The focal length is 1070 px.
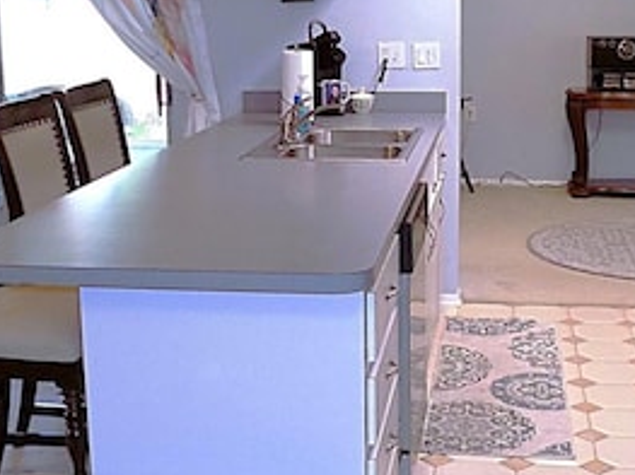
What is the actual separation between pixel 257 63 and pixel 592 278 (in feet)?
6.08

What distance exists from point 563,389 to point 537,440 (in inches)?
17.3

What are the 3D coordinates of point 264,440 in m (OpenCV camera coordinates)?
(-0.10, 0.40, 2.11)

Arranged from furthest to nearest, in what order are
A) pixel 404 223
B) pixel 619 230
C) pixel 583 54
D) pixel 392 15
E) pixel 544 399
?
pixel 583 54, pixel 619 230, pixel 392 15, pixel 544 399, pixel 404 223

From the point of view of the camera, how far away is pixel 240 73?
14.8 feet

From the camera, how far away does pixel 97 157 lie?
3.59 m

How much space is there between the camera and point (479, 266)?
5.25 metres

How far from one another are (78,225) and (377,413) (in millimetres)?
761

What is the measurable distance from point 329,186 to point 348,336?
2.51 feet

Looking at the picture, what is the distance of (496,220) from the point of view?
6.17 metres

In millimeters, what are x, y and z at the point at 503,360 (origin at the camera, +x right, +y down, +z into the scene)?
(688, 454, 3958)

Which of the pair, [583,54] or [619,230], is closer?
[619,230]

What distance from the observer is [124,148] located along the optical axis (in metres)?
3.79

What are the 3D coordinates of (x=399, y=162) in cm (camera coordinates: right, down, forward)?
(24, -22, 308)

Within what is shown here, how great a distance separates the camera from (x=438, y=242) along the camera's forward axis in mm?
4035

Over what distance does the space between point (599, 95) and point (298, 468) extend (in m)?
5.04

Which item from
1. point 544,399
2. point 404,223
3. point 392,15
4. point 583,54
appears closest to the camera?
point 404,223

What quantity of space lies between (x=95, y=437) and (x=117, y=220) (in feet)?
1.58

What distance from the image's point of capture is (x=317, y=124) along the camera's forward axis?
4.00 metres

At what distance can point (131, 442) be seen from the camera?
217cm

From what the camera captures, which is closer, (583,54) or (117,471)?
(117,471)

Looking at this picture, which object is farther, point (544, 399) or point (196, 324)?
point (544, 399)

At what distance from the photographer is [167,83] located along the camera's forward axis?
4.63 metres
